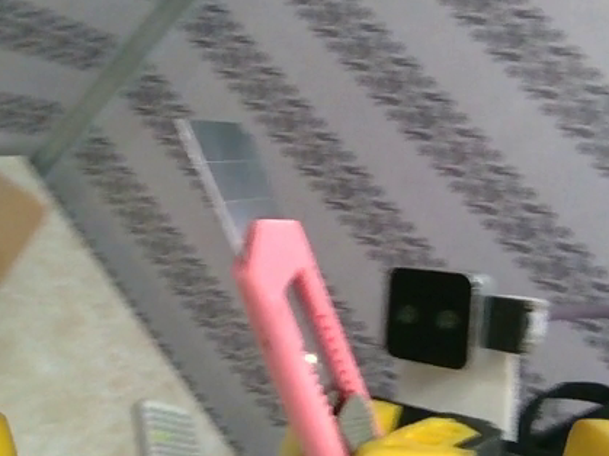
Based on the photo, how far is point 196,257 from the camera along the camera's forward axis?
0.83 metres

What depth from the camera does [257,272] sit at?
0.13 meters

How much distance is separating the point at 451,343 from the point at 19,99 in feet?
2.39

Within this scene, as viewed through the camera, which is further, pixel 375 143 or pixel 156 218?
pixel 156 218

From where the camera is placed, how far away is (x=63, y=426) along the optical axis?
59.1 centimetres

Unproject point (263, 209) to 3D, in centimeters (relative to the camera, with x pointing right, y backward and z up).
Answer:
(-1.0, -13.8, 0.4)

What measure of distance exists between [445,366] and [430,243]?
49.1 centimetres

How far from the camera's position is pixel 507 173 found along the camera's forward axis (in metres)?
0.69

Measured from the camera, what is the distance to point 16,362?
59.9cm

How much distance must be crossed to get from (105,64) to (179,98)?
4.82 inches

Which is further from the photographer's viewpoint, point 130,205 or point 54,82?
point 130,205

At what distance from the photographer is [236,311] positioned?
819 mm

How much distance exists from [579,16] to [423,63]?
175 mm

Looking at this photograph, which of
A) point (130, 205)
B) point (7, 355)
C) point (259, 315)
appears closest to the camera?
point (259, 315)

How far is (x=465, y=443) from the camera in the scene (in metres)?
0.18

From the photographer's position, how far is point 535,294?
68.7 centimetres

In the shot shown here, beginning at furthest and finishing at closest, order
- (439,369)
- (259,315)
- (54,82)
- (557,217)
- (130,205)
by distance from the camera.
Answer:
(130,205), (54,82), (557,217), (439,369), (259,315)

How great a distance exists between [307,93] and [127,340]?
0.41m

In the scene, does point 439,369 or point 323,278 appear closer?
point 439,369

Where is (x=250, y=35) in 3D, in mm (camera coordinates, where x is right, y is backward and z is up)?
(-74, -781, 262)

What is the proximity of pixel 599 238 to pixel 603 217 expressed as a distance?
25 millimetres

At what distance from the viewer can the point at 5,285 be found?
0.66 metres

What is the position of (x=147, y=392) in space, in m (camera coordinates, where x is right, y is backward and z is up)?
(-0.201, -0.721, -0.212)
